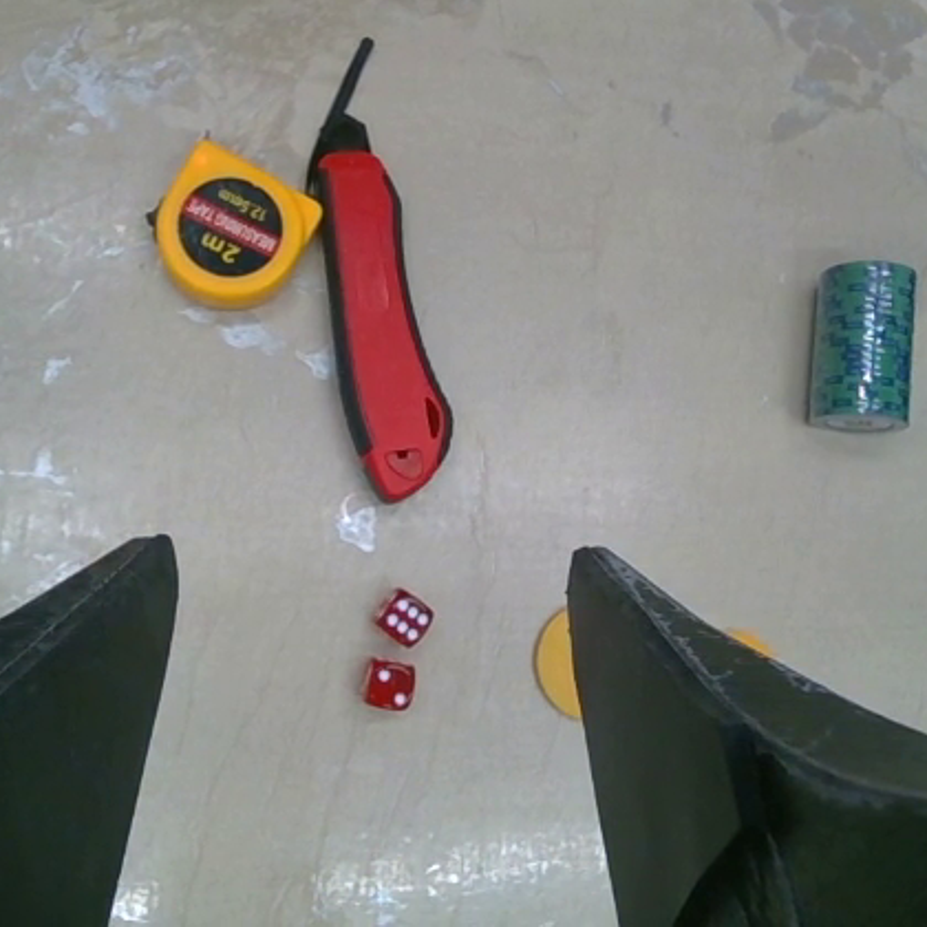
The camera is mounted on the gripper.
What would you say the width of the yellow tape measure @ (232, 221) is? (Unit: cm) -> 5.5cm.
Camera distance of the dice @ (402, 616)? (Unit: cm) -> 36.9cm.
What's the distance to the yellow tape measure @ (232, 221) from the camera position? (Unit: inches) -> 14.6in.
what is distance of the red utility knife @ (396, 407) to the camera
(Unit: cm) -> 37.2cm.
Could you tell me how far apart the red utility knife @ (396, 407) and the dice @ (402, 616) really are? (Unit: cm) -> 8.1cm.
